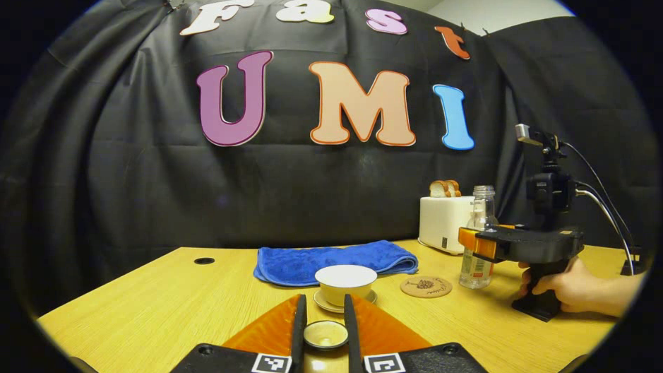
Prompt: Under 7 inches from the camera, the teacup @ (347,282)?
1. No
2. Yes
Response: 1.

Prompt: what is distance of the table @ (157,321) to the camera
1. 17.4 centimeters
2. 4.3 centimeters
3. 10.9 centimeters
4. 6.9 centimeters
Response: 1.

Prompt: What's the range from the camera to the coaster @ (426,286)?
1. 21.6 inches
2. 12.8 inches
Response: 2.

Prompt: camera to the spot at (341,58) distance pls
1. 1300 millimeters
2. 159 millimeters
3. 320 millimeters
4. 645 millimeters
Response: 4.

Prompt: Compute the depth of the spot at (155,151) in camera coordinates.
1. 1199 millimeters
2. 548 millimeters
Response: 2.

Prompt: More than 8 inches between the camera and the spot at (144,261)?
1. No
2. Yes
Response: 2.

